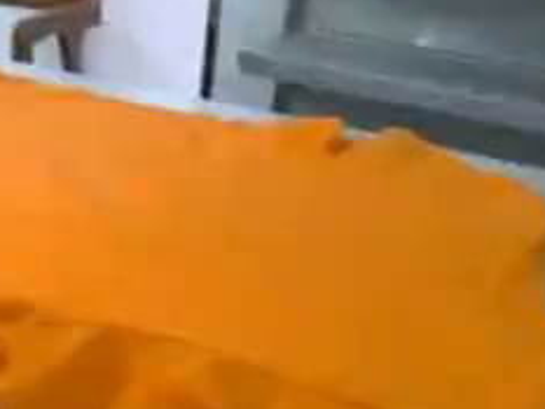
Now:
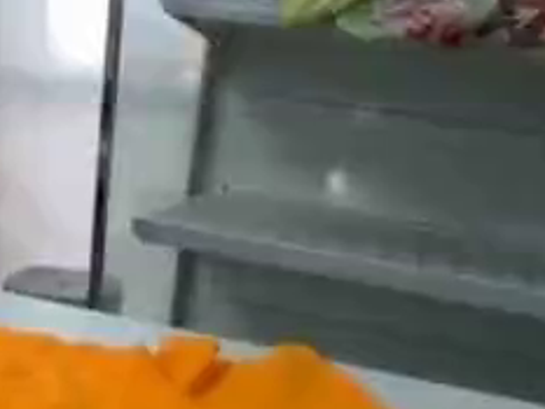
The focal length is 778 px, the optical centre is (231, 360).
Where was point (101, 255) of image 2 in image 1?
[210, 82]
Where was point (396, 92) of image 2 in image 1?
out of view
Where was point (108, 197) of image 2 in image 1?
[219, 30]
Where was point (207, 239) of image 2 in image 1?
[303, 72]
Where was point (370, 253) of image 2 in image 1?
[461, 87]
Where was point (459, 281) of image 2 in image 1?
[544, 113]
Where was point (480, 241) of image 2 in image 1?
out of view
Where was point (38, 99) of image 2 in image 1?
out of view
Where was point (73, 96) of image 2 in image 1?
out of view
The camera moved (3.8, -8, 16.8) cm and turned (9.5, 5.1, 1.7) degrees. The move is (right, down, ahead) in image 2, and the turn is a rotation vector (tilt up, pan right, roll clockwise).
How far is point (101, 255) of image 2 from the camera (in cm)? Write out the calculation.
Match in image 1: (210, 82)
Lens distortion: small
Without the rotation = (210, 82) rotated by (-9.5, -5.1, -1.7) degrees = (137, 221)
Parallax in x = 137 - 101 = 36 px
Pixels from centre = 137 - 231 = -94 px
Depth = (focal length * move right - pixels from centre * move ahead) / parallax = (778 * 3.8 - (-94) * 16.8) / 36 = (2956.4 - (-1579.2)) / 36 = 4535.6 / 36 = 126.0 cm
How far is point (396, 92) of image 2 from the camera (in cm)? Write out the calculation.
Match in image 1: out of view, so can't triangulate
Depth by eye: about 147.3 cm
